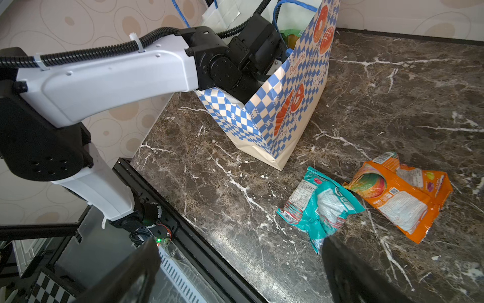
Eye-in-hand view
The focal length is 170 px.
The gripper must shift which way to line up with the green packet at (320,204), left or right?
right
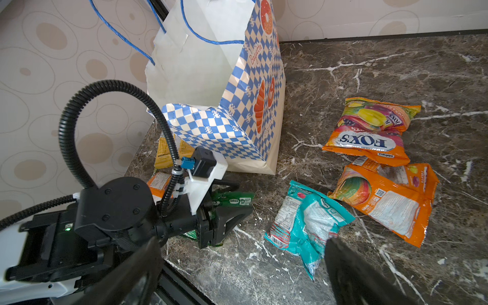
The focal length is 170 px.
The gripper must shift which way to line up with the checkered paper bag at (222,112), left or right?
left
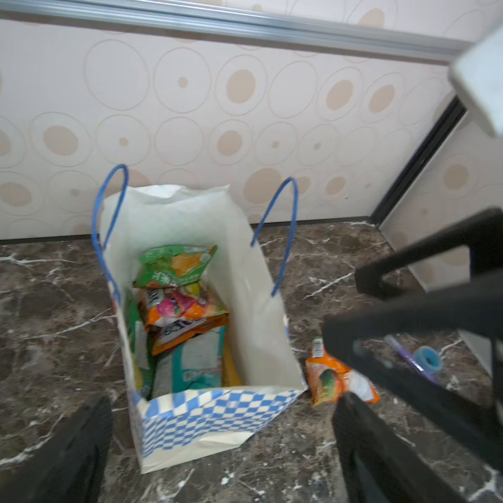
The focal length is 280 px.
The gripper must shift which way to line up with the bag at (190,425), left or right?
left
